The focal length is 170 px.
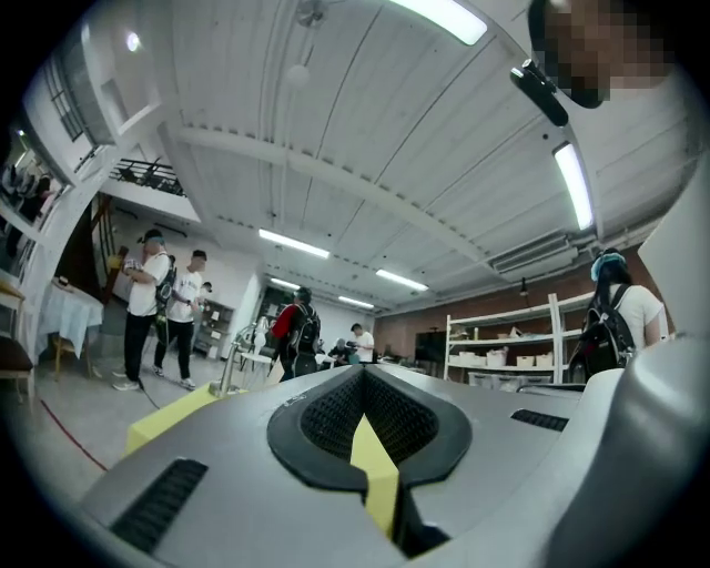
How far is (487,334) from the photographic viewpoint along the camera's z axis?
2.875 meters

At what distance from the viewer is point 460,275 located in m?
3.281

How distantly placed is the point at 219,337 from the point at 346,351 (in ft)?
9.541

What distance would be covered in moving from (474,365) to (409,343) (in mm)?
2506

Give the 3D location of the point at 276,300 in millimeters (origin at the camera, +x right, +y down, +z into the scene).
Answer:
(-2732, 569, 5204)

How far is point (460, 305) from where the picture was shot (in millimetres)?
3735

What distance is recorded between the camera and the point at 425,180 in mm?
1635

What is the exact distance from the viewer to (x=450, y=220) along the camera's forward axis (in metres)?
2.077

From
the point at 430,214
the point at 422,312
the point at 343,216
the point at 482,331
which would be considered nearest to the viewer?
the point at 430,214

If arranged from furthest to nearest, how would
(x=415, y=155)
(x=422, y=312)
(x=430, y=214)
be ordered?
(x=422, y=312)
(x=430, y=214)
(x=415, y=155)

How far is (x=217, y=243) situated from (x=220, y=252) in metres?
0.276

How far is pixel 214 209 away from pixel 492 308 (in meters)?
6.006

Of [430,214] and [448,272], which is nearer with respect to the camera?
[430,214]

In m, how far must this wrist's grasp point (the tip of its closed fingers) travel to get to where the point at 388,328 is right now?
6.097

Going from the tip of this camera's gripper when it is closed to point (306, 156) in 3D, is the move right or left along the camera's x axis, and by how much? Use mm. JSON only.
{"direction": "left", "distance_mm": 584}

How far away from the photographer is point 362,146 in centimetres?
142.0

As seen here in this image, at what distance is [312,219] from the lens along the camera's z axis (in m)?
2.579

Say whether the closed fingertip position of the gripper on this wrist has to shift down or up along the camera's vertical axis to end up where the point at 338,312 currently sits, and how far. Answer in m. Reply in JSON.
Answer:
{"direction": "down", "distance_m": 0.941}

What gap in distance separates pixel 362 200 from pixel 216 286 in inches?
156.82

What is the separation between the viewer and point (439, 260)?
2.997m

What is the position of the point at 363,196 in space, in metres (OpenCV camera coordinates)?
(0.045, -0.994, 1.807)

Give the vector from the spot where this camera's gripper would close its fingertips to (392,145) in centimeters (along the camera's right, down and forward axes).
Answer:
(31.3, -139.9, 124.9)

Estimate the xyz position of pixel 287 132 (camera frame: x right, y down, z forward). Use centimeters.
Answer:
(-74.1, -156.2, 131.1)

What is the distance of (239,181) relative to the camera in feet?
6.335

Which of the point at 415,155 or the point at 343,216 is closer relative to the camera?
the point at 415,155

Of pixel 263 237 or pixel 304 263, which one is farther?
pixel 304 263

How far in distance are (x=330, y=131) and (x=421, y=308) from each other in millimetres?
4778
